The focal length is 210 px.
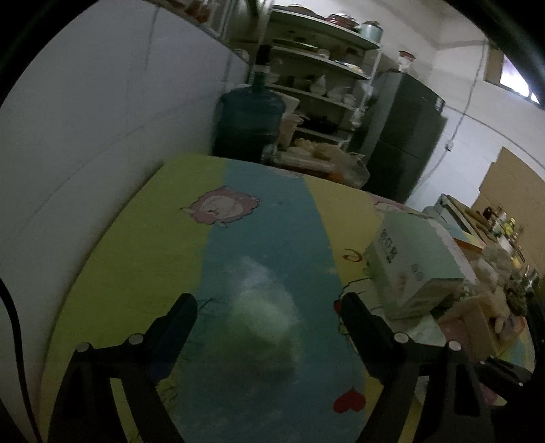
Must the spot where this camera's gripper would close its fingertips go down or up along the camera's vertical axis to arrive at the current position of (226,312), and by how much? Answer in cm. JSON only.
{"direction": "down", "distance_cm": 2.1}

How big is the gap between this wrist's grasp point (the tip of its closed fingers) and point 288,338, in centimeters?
4.3

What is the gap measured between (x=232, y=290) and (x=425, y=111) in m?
2.139

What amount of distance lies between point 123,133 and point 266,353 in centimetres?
27.1

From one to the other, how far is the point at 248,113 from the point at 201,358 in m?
0.817

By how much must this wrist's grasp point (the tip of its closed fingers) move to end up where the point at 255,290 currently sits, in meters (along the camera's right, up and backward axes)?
(-0.012, -0.008, -0.035)

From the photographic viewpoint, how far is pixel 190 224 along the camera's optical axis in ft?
0.672

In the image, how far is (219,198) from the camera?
0.810ft

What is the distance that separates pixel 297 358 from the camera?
0.130m

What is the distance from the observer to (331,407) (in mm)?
104

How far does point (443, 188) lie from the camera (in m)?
1.474

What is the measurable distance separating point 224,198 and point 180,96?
262 mm

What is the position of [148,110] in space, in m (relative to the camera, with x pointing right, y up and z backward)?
(-0.173, 0.180, -0.218)

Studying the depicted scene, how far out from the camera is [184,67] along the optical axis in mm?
272

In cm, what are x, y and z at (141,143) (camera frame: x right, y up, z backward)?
(-18.1, 13.2, -22.9)

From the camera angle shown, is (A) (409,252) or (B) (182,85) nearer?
(A) (409,252)

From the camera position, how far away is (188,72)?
11.72 inches

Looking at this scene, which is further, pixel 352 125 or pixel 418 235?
pixel 352 125

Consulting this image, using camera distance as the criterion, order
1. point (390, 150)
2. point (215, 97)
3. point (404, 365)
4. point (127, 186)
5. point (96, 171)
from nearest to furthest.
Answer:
point (404, 365) → point (96, 171) → point (127, 186) → point (215, 97) → point (390, 150)

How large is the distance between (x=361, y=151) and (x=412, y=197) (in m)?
0.808

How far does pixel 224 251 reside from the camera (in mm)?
189

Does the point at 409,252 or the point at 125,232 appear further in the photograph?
the point at 125,232

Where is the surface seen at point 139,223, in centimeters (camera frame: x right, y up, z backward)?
(-13.9, 1.5, -19.0)

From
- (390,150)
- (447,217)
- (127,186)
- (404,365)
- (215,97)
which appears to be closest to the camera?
(404,365)

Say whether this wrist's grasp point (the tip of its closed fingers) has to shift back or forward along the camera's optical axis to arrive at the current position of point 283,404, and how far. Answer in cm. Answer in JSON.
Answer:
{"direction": "back", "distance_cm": 2.8}

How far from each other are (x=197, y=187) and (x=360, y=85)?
2023mm

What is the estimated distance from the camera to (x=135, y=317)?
0.122 metres
